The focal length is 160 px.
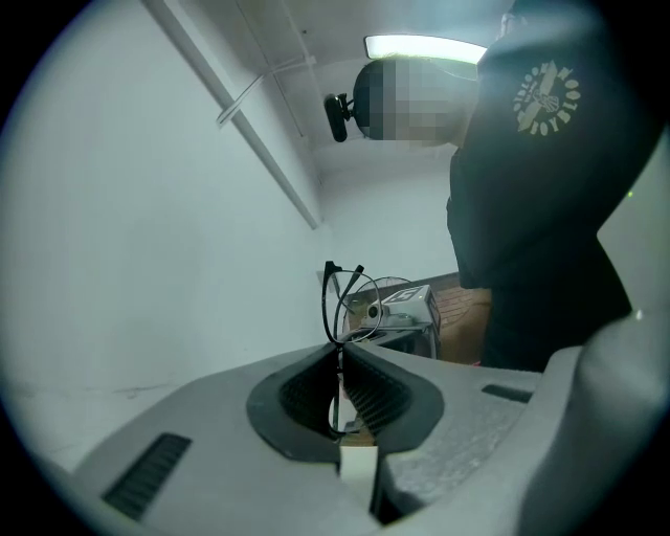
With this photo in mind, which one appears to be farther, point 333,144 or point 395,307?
point 333,144

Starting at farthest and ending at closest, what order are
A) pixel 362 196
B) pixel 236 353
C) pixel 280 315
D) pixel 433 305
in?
pixel 362 196
pixel 280 315
pixel 236 353
pixel 433 305

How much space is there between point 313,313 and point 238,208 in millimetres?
894

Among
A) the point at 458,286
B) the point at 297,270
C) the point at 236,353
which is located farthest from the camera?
the point at 458,286

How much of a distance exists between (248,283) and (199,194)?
37.7 cm

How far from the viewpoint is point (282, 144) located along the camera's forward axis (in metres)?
0.970

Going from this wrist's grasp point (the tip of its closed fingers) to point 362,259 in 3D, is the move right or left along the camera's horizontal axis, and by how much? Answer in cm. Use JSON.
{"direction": "right", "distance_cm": 25.7}

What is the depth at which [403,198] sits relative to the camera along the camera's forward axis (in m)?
1.657

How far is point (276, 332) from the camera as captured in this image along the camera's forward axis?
708mm

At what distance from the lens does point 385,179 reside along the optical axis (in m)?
1.792

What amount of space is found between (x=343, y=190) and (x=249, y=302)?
1768mm

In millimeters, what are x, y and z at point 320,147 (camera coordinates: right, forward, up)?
(-184, 1671, 1476)

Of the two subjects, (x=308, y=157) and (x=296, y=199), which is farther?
(x=308, y=157)

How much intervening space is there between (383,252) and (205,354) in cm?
149.9

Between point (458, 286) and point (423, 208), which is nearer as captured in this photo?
point (458, 286)

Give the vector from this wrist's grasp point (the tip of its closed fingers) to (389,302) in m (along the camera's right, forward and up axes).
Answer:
(0.074, 0.119, 0.000)

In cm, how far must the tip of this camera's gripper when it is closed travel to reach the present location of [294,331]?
86.5

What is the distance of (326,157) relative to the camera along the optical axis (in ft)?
5.913

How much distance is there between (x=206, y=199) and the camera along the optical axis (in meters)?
0.429

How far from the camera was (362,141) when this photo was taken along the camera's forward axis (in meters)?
1.630

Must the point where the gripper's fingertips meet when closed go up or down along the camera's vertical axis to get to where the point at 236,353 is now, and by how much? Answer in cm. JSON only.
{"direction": "down", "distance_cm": 24.1}

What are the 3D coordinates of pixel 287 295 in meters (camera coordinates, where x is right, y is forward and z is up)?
(-0.278, 0.879, -0.166)

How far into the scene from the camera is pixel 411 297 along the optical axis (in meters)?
0.205

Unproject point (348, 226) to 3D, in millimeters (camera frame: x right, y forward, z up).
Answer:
(134, 1695, 441)

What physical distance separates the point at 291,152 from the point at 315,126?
0.701 meters

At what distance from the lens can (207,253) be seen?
1.390ft

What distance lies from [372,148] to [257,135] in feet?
5.215
